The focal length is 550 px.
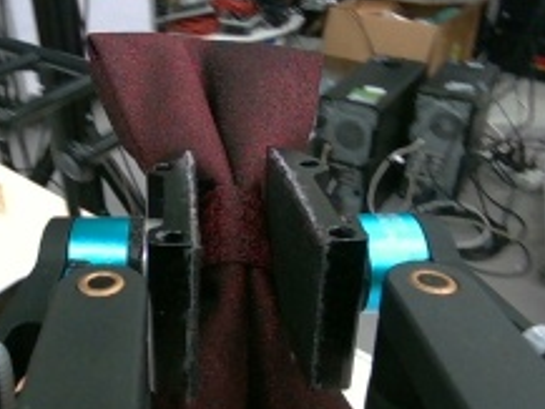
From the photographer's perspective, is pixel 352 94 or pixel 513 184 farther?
pixel 513 184

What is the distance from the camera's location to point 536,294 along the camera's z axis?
1.391 metres

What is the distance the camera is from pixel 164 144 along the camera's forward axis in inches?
3.96

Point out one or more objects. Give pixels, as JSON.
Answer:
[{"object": "dark red necktie", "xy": [209, 104]}]

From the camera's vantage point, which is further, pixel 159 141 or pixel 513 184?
pixel 513 184

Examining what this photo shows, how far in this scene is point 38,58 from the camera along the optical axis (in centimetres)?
23.0

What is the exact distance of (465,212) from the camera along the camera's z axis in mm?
1618

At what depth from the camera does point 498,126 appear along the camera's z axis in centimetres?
206.6

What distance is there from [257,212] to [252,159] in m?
0.012

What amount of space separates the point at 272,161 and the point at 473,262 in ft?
4.836

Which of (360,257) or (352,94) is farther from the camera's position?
(352,94)

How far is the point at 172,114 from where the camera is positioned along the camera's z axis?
10.0 cm

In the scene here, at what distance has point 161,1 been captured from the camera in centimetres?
286.9

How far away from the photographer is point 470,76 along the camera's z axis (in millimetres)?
1654

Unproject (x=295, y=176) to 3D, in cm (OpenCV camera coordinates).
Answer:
(0.3, -0.5, 9.3)

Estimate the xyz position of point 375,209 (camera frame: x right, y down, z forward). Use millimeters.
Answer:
(282, 12, 1623)

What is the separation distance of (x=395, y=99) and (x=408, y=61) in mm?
274

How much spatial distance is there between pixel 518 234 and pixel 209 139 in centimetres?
162.8
